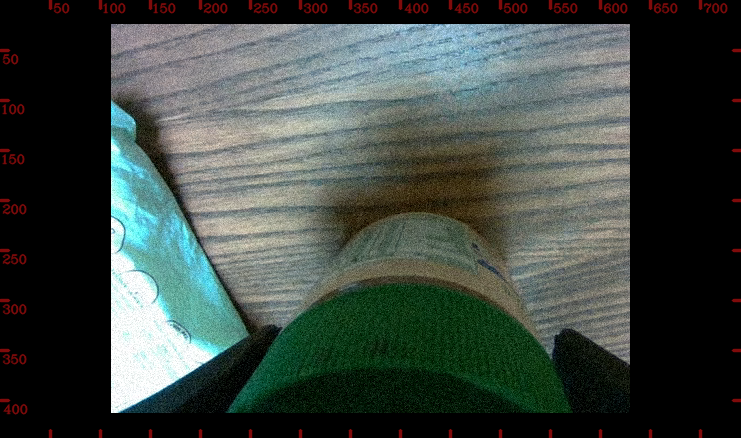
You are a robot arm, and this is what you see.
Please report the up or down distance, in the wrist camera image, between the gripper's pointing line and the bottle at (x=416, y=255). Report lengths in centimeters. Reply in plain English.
Shift 2.7 centimetres up to line up.
